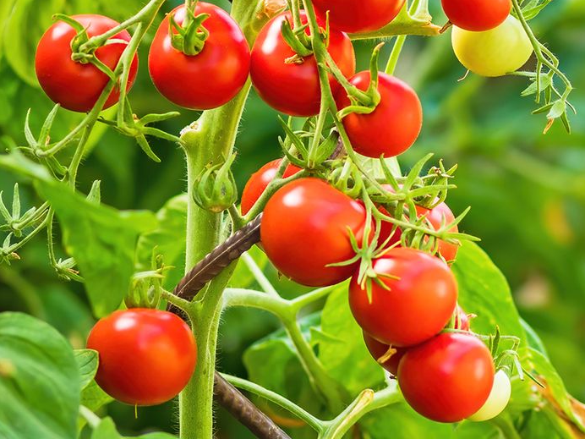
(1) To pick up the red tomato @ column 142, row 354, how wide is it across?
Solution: Around 40 mm, I'd say.
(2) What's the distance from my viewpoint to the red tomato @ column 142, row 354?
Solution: Estimated at 622 mm.
